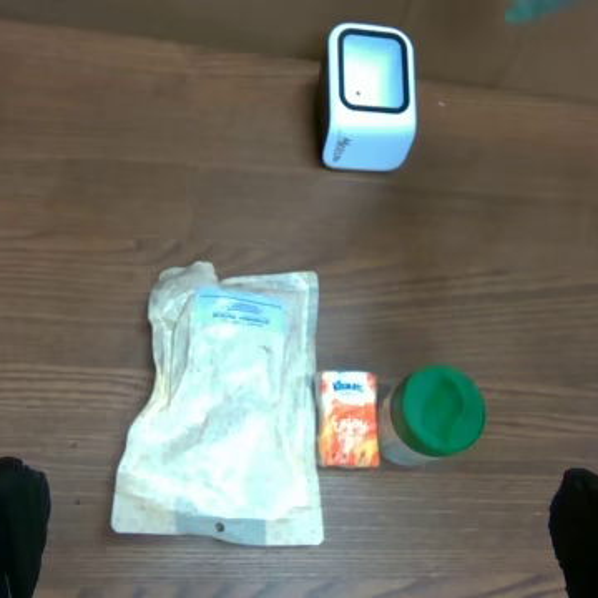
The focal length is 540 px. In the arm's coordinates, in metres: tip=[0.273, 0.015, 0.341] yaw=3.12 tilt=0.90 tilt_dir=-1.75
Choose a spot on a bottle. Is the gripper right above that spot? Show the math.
Bottle: at (431, 412)
Where the gripper would land: (200, 531)
Offset right in the image: about 0.156 m
Offset up in the image: about 0.080 m
Image right, in the arm's axes = (cos(yaw), sin(yaw)) = (cos(3.12), sin(3.12)) = (-1.000, 0.022)
Image up, in the arm's axes = (-sin(yaw), cos(yaw)) = (-0.022, -1.000)
Move = offset right * image right + offset up * image up = 0.156 * (-1.000, 0.022) + 0.080 * (-0.022, -1.000) = (-0.158, -0.077) m
Target = tip + move = (0.273, 0.015) + (-0.158, -0.077) = (0.115, -0.062) m
Distance to move = sqrt((-0.158)^2 + (-0.077)^2) = 0.176 m
Lined up (within 0.02 m)? 0.176 >= 0.02, so no
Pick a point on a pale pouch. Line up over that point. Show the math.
Pale pouch: at (216, 479)
Where the gripper would land: (200, 531)
Offset right in the image: about 0.009 m
Offset up in the image: about 0.036 m
Image right, in the arm's axes = (cos(yaw), sin(yaw)) = (cos(3.12), sin(3.12)) = (-1.000, 0.022)
Image up, in the arm's axes = (-sin(yaw), cos(yaw)) = (-0.022, -1.000)
Move = offset right * image right + offset up * image up = 0.009 * (-1.000, 0.022) + 0.036 * (-0.022, -1.000) = (-0.010, -0.036) m
Target = tip + move = (0.273, 0.015) + (-0.010, -0.036) = (0.263, -0.021) m
Distance to move = sqrt((-0.010)^2 + (-0.036)^2) = 0.037 m
Already lined up (within 0.02 m)? 0.037 >= 0.02, so no
